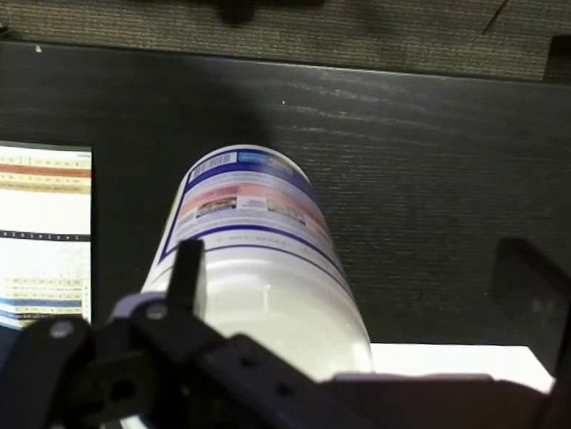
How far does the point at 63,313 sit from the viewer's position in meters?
0.424

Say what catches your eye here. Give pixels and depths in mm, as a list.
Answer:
- striped sheet [23,257]: 400 mm

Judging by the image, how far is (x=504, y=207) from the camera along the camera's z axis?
42.1 cm

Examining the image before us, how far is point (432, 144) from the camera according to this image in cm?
40.1

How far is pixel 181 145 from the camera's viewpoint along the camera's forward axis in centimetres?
38.7

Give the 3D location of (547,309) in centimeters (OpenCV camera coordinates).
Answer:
(6.5, 2.3, 13.8)

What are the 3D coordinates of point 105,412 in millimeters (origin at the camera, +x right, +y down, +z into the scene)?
(-38, 42, 112)

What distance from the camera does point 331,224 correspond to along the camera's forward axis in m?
0.416

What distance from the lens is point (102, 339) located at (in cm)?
11.2

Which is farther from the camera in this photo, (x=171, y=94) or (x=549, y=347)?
(x=171, y=94)

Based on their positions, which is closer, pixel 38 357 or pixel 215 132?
pixel 38 357

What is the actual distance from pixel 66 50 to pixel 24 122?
0.060 meters

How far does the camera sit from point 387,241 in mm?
425

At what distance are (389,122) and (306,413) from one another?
1.107ft

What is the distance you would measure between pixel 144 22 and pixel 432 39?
23.37 inches

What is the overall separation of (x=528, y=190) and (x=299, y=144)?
178 mm

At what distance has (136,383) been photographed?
0.113m

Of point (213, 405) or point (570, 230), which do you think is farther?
point (570, 230)
